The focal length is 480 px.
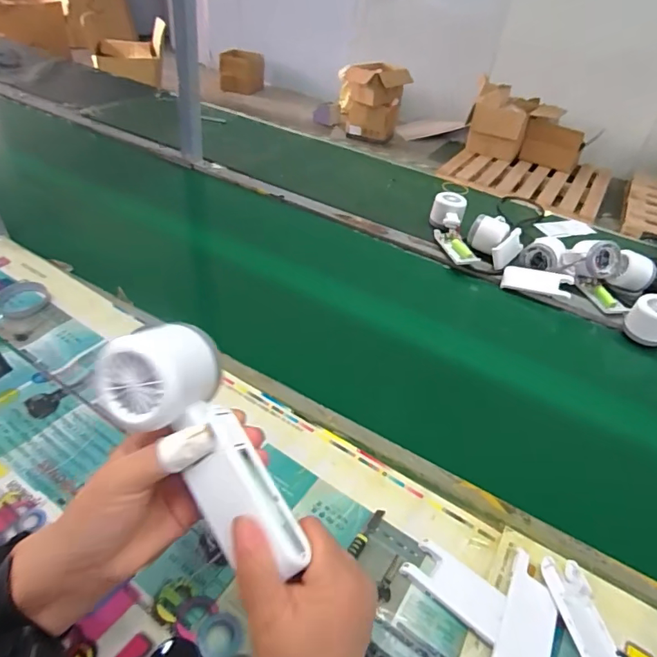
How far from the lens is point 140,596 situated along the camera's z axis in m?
0.36

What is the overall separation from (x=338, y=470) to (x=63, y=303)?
16.25 inches

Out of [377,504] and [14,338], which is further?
[14,338]

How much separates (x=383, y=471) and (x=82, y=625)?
271 mm

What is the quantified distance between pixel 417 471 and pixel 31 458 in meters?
0.36

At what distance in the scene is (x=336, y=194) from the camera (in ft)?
3.30

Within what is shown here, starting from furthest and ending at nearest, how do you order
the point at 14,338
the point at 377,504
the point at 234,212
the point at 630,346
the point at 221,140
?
the point at 221,140
the point at 234,212
the point at 630,346
the point at 14,338
the point at 377,504

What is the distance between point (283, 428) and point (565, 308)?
51.4 centimetres

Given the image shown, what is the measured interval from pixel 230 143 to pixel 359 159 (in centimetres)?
30.8

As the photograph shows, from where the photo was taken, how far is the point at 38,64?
4.677 ft

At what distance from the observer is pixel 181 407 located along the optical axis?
0.28 metres

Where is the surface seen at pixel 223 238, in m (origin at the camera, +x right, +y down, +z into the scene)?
(-0.184, -0.157, 0.846)

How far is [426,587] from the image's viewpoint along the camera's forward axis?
1.264 feet

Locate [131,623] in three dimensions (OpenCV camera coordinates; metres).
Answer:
(-0.143, 0.214, 0.349)

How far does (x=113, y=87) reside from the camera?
135.8 cm

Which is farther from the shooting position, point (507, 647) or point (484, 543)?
point (484, 543)

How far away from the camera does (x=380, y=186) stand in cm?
103.7

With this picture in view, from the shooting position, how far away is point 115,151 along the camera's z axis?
107.7 centimetres

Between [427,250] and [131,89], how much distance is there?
102.5 centimetres

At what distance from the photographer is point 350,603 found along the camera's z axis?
0.26 meters

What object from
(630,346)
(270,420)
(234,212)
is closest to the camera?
(270,420)

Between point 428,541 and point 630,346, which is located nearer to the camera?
point 428,541

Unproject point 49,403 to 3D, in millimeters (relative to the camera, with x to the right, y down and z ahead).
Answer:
(-287, 77, 496)
